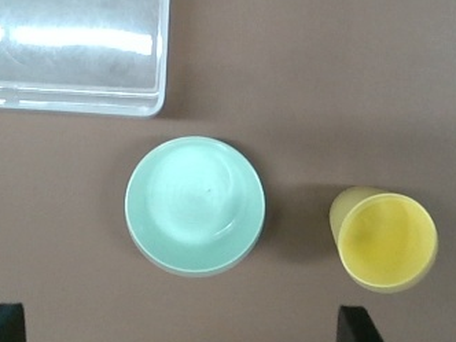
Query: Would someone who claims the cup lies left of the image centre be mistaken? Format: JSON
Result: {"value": "yes"}
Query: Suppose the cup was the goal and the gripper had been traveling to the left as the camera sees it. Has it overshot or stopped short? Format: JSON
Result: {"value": "overshot"}
